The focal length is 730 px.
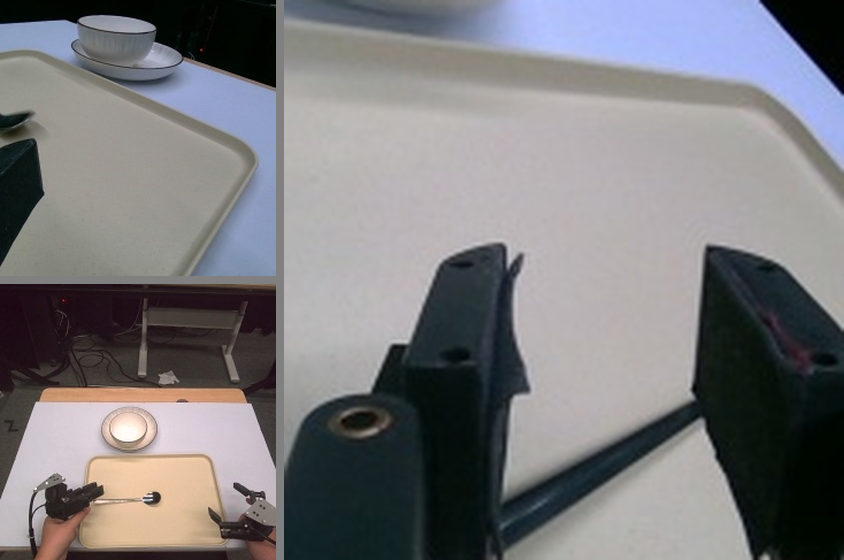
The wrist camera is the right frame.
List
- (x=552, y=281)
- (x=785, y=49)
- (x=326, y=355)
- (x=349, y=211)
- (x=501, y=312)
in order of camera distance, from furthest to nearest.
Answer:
(x=785, y=49), (x=552, y=281), (x=349, y=211), (x=326, y=355), (x=501, y=312)

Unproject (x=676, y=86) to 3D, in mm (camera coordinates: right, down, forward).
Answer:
(54, -93, 352)

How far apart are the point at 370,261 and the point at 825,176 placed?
0.303 meters

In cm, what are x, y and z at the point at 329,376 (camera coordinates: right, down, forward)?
(-5.1, 2.1, 15.7)

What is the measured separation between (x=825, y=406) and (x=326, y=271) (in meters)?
0.129

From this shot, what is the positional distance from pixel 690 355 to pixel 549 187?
0.243 ft

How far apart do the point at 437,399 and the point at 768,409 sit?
0.036 metres

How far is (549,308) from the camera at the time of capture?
0.214m

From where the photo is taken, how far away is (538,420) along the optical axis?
0.610ft

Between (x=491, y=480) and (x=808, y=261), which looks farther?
(x=808, y=261)

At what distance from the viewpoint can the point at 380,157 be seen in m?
0.209

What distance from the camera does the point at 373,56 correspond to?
0.225m

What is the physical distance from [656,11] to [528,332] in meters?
0.305

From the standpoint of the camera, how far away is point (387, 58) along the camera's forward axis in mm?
229

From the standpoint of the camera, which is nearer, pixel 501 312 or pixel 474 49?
pixel 501 312

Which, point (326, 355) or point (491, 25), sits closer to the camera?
point (326, 355)

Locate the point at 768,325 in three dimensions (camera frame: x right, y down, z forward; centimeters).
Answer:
(2.3, 0.5, 8.4)

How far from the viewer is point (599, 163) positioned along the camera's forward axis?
28.2 centimetres

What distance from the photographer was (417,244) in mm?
197

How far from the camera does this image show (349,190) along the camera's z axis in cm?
19.4

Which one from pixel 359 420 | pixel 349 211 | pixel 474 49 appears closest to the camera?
pixel 359 420

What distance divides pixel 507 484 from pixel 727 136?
257mm

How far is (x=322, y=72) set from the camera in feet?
0.699
